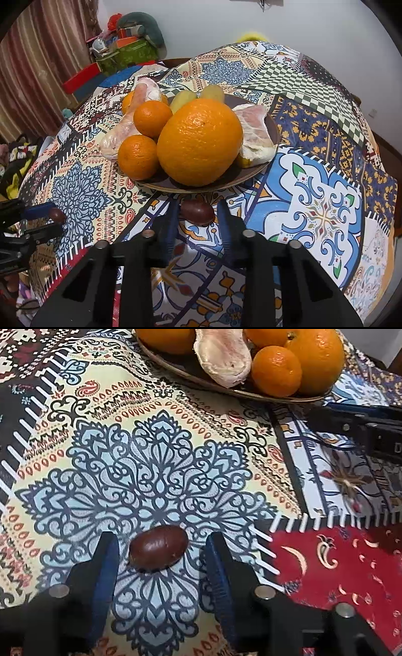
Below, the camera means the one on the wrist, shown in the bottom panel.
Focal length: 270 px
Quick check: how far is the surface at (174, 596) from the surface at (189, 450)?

8.7 cm

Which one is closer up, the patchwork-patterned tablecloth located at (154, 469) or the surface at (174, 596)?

the surface at (174, 596)

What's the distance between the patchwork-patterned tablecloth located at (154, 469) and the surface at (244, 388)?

8.9 cm

